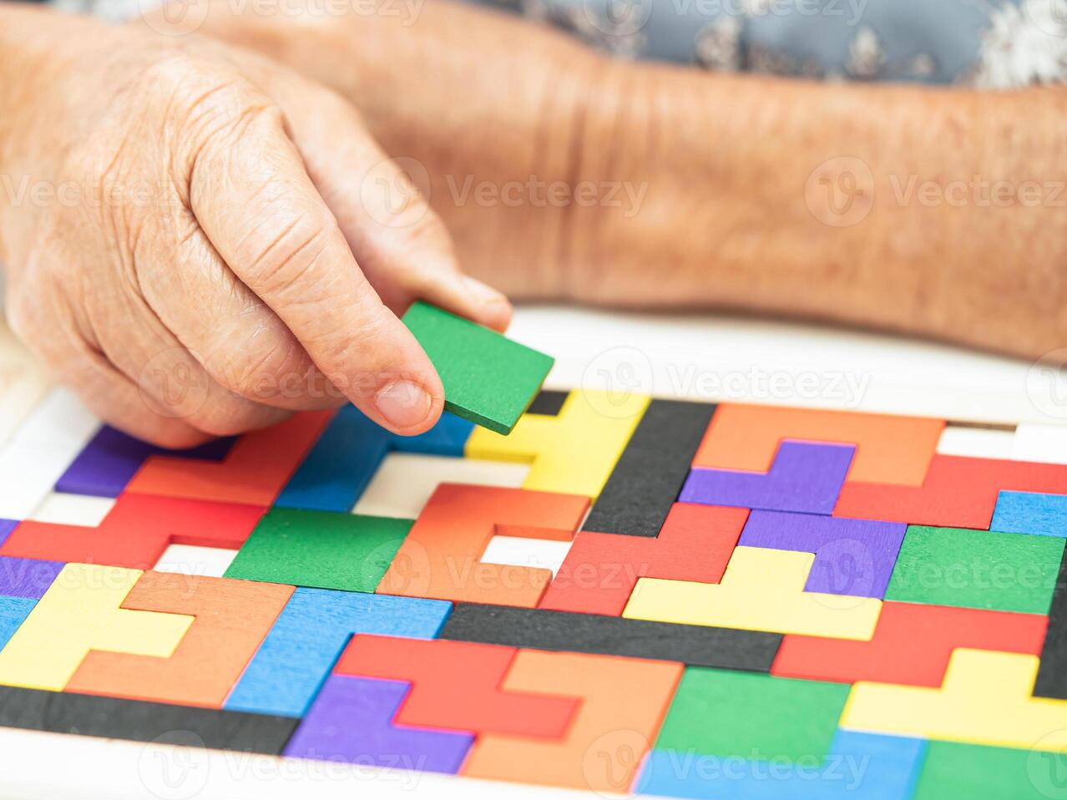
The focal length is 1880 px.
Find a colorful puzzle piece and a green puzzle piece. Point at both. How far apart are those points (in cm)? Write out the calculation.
Colorful puzzle piece: pixel (127, 719), depth ≈ 39.3 cm
Green puzzle piece: pixel (320, 549), depth ≈ 43.8 cm
Offset across the image ≈ 4.9 cm
Depth offset = 43.8 − 39.3 = 4.5 cm
Distance = √(offset across the image² + depth offset²) = √(4.9² + 4.5²) = 6.7 cm
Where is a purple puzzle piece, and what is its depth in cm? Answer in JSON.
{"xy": [374, 730], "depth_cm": 38.5}
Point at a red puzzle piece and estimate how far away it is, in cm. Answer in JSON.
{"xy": [909, 645], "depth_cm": 39.2}
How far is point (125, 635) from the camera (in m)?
0.41
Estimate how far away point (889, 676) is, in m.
0.39
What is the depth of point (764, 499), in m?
0.44
